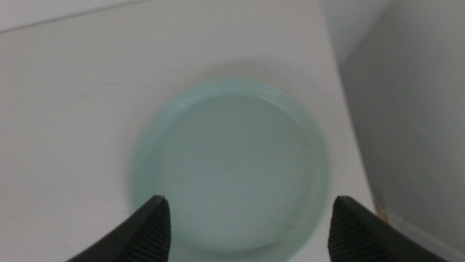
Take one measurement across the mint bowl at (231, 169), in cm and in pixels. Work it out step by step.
True size: about 19.0 cm
Edge pixels: (130, 170), (328, 170)
Size in pixels = 328 - 130 = 198 px
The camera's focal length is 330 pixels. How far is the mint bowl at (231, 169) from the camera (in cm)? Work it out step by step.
Distance = focal length * true size / size in pixels = 330 * 19.0 / 198 = 31.7 cm
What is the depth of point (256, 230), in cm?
30.5
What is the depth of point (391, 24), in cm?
46.5
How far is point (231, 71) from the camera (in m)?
0.335
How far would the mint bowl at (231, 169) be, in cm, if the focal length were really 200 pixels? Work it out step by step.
Distance = focal length * true size / size in pixels = 200 * 19.0 / 198 = 19.2 cm
